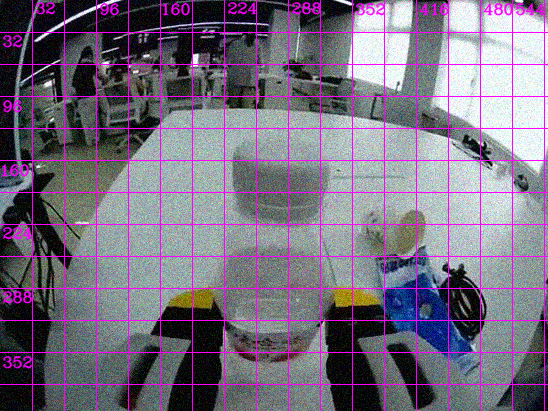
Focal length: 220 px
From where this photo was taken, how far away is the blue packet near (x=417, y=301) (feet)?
I'd estimate 0.6 feet.
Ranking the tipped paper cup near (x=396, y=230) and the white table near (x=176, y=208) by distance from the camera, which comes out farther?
Farther: the white table
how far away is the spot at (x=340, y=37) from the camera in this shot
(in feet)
Around 12.2 feet.
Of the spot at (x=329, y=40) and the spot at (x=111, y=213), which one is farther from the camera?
The spot at (x=329, y=40) is the more distant one.
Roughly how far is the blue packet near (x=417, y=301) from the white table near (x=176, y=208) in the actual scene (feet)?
Around 1.2 feet.
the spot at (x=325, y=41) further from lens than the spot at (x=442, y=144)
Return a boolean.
True
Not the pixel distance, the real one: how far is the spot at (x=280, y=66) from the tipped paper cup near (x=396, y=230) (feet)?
I get 19.4 feet.
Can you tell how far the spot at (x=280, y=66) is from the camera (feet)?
15.9 feet, roughly.
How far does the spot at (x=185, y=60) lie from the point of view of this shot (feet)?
Looks like 5.2 feet.
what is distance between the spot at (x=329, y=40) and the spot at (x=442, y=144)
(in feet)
They're about 16.5 feet apart.
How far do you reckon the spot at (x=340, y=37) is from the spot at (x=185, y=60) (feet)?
I get 13.6 feet.
